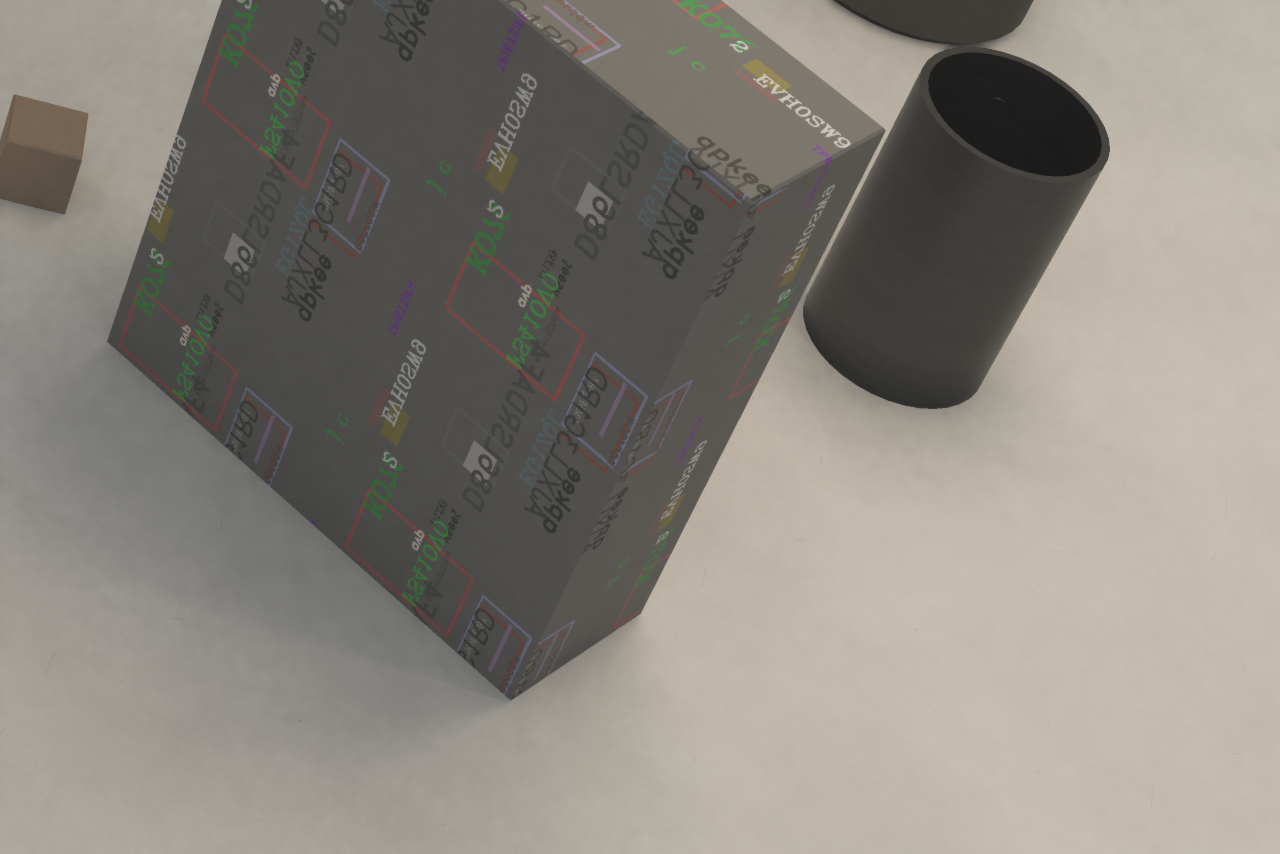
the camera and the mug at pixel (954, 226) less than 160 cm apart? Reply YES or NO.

YES

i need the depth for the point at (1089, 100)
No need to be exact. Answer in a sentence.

That's 136 cm.

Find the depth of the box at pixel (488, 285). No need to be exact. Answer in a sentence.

It's about 95 cm away.

